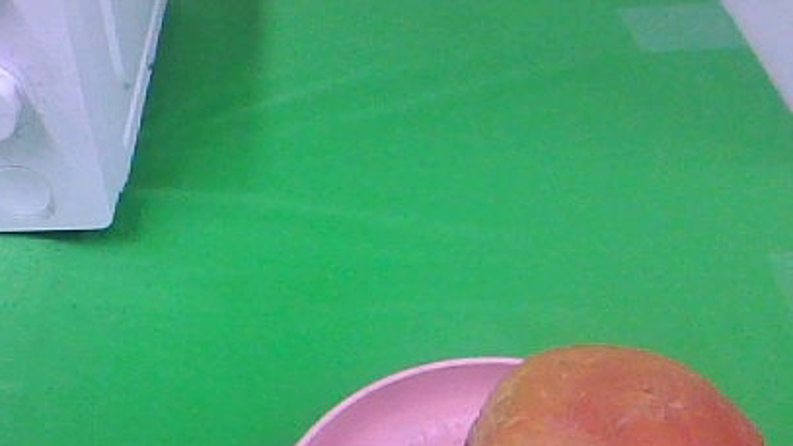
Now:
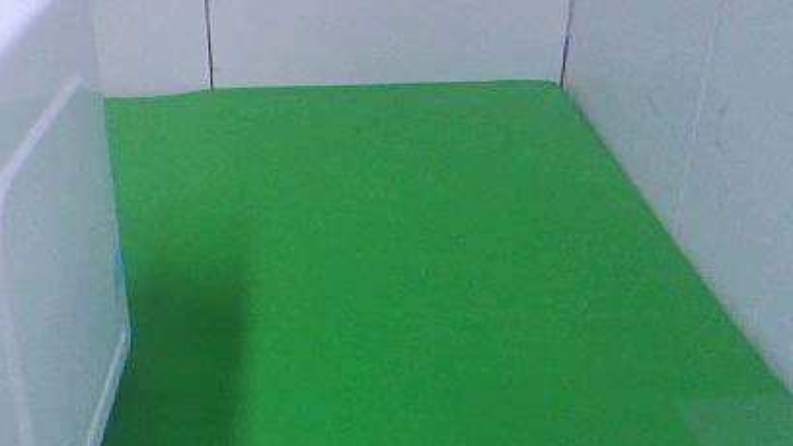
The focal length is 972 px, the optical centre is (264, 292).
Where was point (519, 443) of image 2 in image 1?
[489, 44]
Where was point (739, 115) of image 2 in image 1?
out of view
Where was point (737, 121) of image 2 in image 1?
out of view
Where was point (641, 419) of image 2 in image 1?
[591, 23]
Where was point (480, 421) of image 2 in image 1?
[459, 30]
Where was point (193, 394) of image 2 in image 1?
[226, 18]
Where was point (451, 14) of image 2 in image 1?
out of view
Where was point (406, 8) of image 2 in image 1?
out of view
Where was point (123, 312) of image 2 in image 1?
out of view
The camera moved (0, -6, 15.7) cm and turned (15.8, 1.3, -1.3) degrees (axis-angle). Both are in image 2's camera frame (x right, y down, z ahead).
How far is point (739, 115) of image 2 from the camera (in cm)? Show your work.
Match in image 1: out of view, so can't triangulate
Estimated depth ≈ 61.5 cm
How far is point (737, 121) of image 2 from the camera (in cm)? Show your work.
Match in image 1: out of view, so can't triangulate
Estimated depth ≈ 61.5 cm
